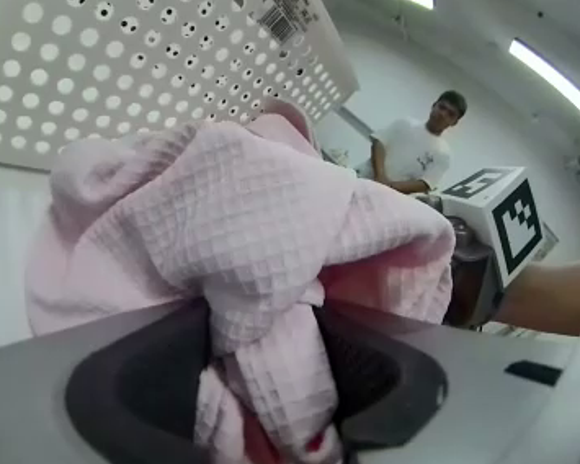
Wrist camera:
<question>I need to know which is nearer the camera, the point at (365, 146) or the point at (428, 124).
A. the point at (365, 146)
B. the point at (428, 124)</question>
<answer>B</answer>
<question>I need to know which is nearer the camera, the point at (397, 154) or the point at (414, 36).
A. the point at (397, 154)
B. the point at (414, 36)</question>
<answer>A</answer>
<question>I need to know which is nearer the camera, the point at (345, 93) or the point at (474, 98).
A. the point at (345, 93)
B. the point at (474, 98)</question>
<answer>A</answer>
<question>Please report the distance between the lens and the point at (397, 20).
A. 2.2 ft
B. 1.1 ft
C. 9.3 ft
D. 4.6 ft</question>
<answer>C</answer>
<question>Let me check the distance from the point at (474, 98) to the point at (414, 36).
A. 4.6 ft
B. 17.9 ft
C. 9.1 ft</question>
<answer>A</answer>
